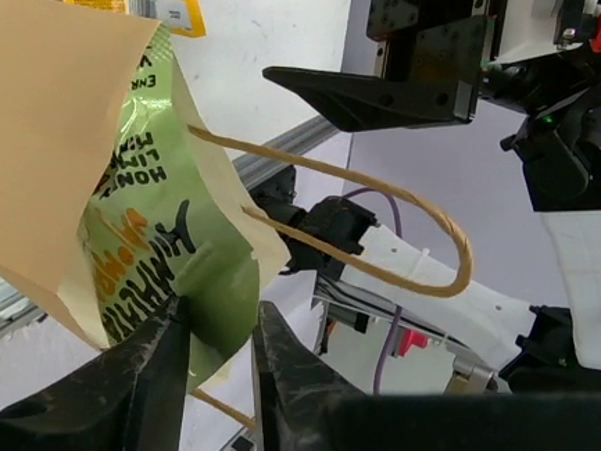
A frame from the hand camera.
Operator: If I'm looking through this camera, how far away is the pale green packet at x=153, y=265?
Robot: 15.0 cm.
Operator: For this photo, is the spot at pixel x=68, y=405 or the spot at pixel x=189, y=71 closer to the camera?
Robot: The spot at pixel x=68, y=405.
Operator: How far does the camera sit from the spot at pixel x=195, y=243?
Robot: 14.6 cm.
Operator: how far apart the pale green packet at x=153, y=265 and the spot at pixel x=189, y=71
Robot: 37.8 cm.
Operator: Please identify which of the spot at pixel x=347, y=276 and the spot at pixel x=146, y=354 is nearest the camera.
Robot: The spot at pixel x=146, y=354.
